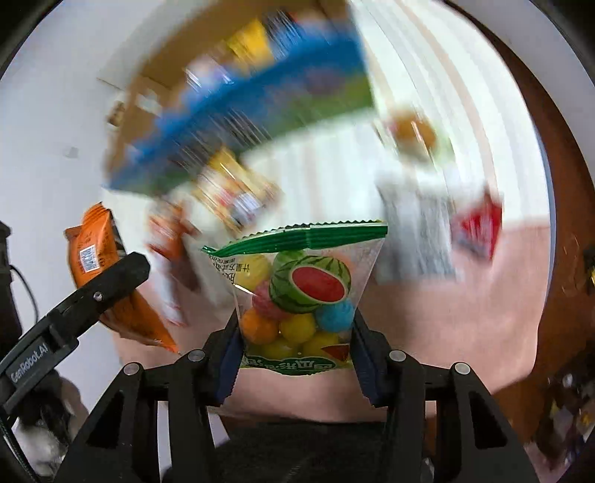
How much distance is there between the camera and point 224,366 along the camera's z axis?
0.074m

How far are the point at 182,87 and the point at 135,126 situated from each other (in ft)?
0.446

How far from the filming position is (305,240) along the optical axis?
0.280ft

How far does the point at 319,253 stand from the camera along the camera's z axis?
0.084 meters

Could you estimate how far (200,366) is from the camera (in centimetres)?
6.9

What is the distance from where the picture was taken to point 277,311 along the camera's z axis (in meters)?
0.088

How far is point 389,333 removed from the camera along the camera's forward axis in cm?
26.1

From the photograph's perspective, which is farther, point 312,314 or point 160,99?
point 160,99

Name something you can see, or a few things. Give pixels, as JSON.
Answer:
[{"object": "grey-white pack", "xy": [417, 230]}, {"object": "orange packet", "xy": [93, 253]}, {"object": "red triangular pack", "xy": [480, 227]}, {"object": "clear candy bag", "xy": [298, 297]}]

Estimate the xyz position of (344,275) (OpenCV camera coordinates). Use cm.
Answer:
(1.8, 0.9, 8.4)

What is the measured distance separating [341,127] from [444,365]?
32.9 cm

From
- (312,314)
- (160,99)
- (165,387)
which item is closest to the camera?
(165,387)

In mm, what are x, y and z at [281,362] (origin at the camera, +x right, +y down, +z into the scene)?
(-7, 49, 94)

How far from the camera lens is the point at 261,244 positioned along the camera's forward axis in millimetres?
89

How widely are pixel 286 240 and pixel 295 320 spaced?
0.102ft

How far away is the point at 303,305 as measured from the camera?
0.281 feet

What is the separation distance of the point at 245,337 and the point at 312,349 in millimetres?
29

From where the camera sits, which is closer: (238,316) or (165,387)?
(165,387)
